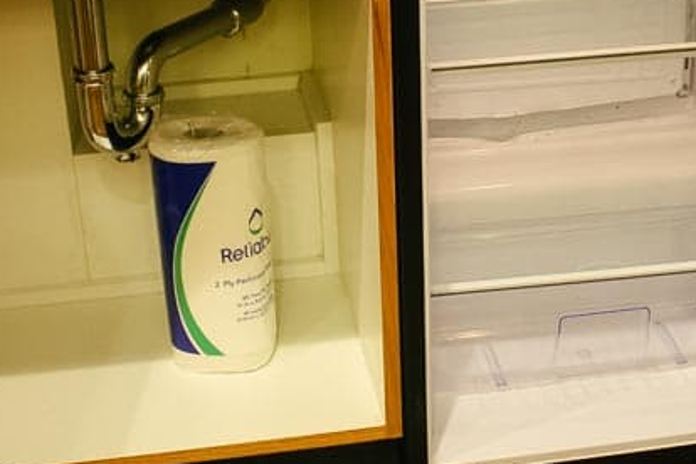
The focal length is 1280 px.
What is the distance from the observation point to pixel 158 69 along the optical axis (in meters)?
1.55

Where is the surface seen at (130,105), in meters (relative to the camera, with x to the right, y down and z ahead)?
(-0.26, -0.16, 1.57)

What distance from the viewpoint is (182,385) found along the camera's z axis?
62.0 inches

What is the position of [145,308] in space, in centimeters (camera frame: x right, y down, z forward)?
(-27, 10, 175)

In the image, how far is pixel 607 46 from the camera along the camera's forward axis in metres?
1.63

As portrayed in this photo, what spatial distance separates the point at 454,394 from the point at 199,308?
0.34m

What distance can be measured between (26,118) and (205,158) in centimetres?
30

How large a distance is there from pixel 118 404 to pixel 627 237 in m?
0.69

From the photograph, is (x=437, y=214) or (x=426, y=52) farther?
(x=437, y=214)

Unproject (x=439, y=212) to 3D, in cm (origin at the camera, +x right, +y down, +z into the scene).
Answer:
(13, -3, 174)

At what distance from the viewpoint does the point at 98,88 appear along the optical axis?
154 cm

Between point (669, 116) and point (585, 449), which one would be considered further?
point (669, 116)

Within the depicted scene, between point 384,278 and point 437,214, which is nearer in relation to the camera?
point 384,278

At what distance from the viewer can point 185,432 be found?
1.49 metres

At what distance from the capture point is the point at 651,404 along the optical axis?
5.17 feet

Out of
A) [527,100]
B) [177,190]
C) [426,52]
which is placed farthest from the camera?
[527,100]

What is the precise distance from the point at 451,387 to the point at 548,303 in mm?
195

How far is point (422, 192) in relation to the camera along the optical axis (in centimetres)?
133

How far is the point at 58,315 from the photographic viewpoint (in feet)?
5.71

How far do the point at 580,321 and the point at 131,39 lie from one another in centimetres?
70

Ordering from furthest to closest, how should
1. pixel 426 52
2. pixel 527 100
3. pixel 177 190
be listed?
1. pixel 527 100
2. pixel 177 190
3. pixel 426 52

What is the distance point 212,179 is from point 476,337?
17.0 inches

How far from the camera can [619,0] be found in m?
1.74
